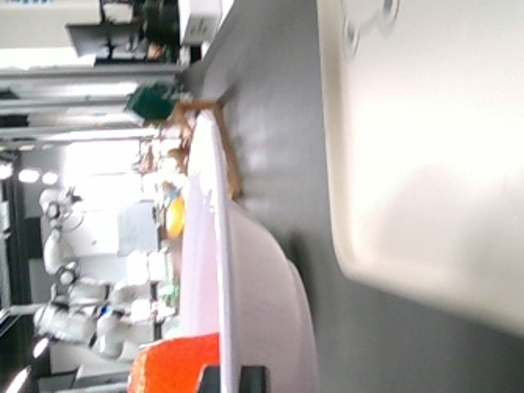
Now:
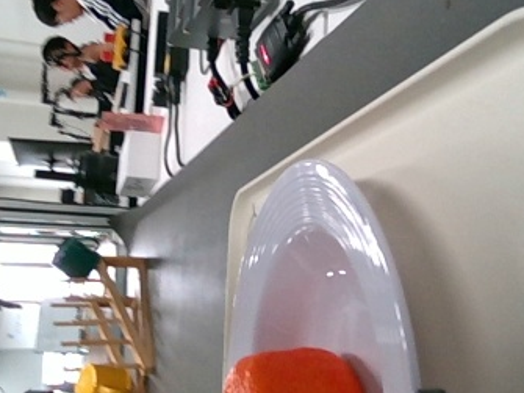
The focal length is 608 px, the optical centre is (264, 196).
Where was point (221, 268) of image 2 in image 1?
[309, 35]
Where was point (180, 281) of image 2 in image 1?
[261, 87]
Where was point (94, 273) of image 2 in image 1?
[169, 118]
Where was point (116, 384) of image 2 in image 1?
hidden
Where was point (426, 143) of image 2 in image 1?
out of view
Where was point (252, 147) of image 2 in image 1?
out of view
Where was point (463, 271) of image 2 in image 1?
out of view
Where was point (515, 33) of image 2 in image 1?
out of view
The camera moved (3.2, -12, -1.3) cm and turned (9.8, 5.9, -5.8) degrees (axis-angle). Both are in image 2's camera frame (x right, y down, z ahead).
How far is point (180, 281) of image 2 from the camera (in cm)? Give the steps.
Same point in image 1: (261, 87)
Lens distortion: small
Corrected for the turn = (261, 87) rotated by (-9.8, -5.9, 5.8) degrees = (204, 189)
Disparity in y = 189 − 281 = -92 px
Pixels from centre = 189 − 196 = -7 px
Depth = (focal length × move down − pixels from centre × move ahead) ÷ disparity = (608 × (-12) − (-7) × (-1.3)) ÷ (-92) = (-7296 − 9.1) ÷ (-92) = -7305.1 ÷ (-92) = 79.4 cm
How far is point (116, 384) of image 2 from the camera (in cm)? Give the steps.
Same point in image 1: hidden, so can't triangulate
Estimated depth ≈ 101.8 cm
